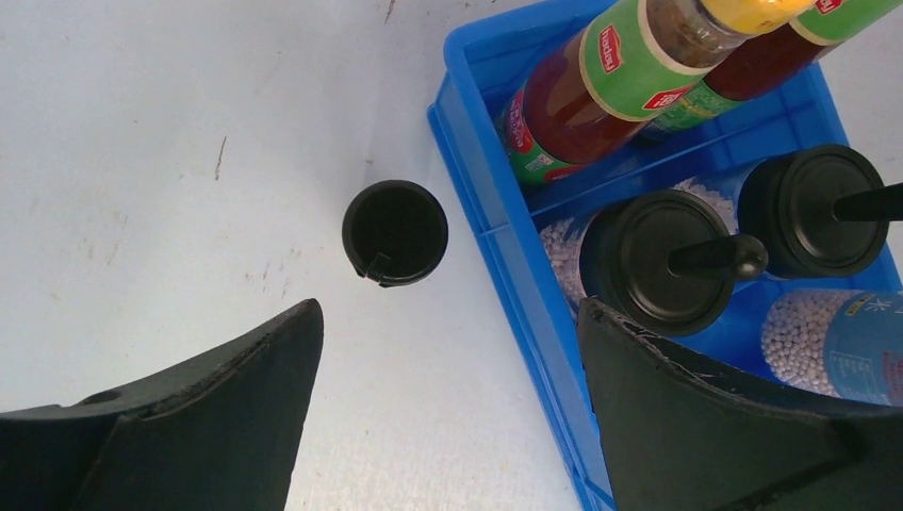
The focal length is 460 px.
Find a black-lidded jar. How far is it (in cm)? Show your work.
Pixel: (650, 256)
Endpoints: (637, 197), (684, 336)
Span in the image = sqrt((684 - 637)^2 + (336 - 197)^2) = 147 px
Actual span ≈ 6.1 cm
Distance = focal length * actual span / span in the image = 460 * 6.1 / 147 = 19.1 cm
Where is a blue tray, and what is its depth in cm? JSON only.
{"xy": [788, 121], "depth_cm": 26.3}
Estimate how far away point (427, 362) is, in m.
0.280
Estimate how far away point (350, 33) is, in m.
0.280
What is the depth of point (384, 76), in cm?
28.3
